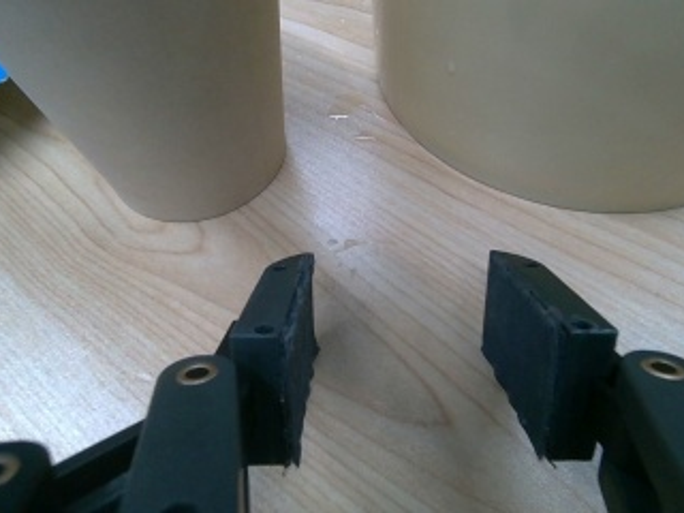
> What's the range from the camera to the spot at pixel (509,206) (m)? Leave out the unit.
0.129
> What's the range from the camera to the spot at pixel (201,103) (m)? Leave out the unit.
0.099
> What's the range from the camera to the spot at pixel (328,287) (m)? Leave out the unit.
0.118
